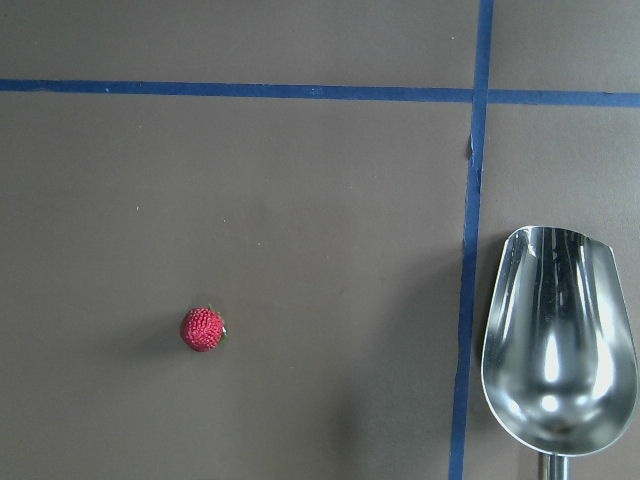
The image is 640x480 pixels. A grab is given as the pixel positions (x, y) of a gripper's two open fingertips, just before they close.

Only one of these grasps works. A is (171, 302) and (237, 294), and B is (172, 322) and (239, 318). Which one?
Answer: B

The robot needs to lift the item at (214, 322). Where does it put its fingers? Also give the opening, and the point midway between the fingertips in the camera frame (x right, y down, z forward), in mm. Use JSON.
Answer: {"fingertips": [[188, 295], [223, 357]], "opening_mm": 54, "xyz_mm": [-88, 67, 352]}

